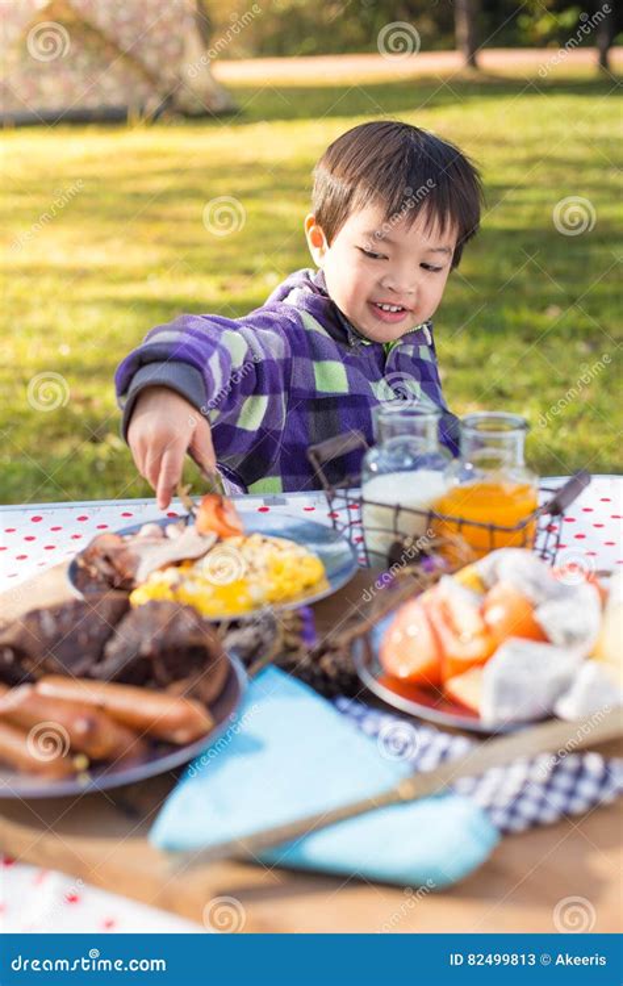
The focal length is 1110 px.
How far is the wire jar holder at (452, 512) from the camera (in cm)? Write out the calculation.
Endpoints: (307, 451), (577, 499)
Physical size ~ 30.3 cm
Size in pixels = sqrt((577 - 307)**2 + (499 - 451)**2) = 274 px
Distance from the camera = focal length * physical size / size in pixels = 1110 * 30.3 / 274 = 122.7 cm
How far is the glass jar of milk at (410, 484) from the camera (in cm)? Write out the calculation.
Endpoints: (386, 402), (386, 567)
Physical size ~ 18.9 cm
Size in pixels = 567 - 402 = 165 px
Distance from the camera = focal length * physical size / size in pixels = 1110 * 18.9 / 165 = 127.1 cm
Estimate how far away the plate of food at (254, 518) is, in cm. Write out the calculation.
Endpoints: (71, 558), (358, 558)
Physical size ~ 30.4 cm
Size in pixels = 358 - 71 = 287 px
Distance from the camera = focal length * physical size / size in pixels = 1110 * 30.4 / 287 = 117.6 cm
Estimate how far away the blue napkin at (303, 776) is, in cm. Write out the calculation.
Endpoints: (245, 686), (490, 855)
Physical size ~ 21.7 cm
Size in pixels = sqrt((490 - 245)**2 + (855 - 686)**2) = 298 px
Distance from the camera = focal length * physical size / size in pixels = 1110 * 21.7 / 298 = 80.8 cm
